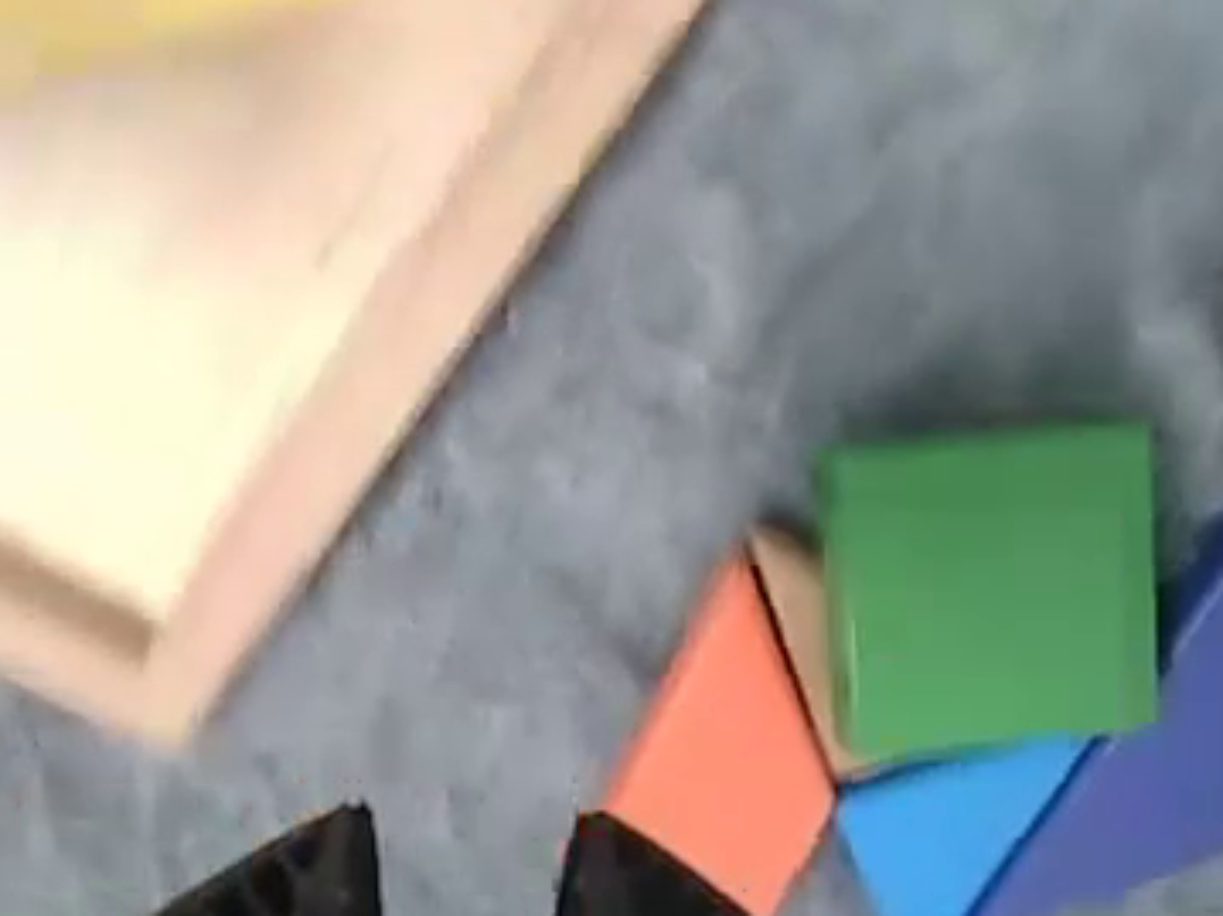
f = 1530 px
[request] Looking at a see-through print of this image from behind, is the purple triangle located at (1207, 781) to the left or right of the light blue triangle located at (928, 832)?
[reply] Left
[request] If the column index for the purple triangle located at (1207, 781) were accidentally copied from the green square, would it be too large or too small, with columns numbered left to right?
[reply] Too small
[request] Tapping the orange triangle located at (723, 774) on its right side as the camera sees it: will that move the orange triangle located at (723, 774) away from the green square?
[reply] Yes
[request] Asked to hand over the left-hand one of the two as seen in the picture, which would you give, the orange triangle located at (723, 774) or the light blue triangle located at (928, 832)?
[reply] The orange triangle
